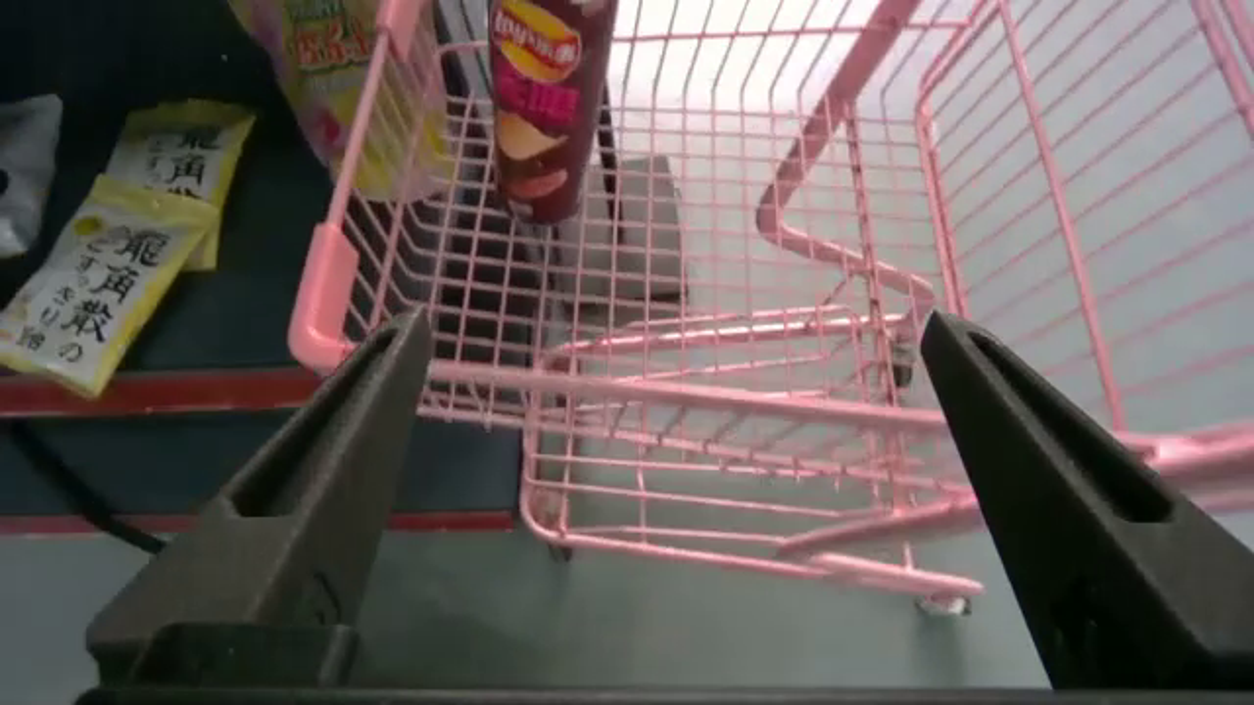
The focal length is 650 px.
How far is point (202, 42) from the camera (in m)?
0.58
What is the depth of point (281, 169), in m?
0.62
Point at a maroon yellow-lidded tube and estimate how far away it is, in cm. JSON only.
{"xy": [551, 36], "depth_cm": 32.5}
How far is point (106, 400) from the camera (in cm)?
56.0
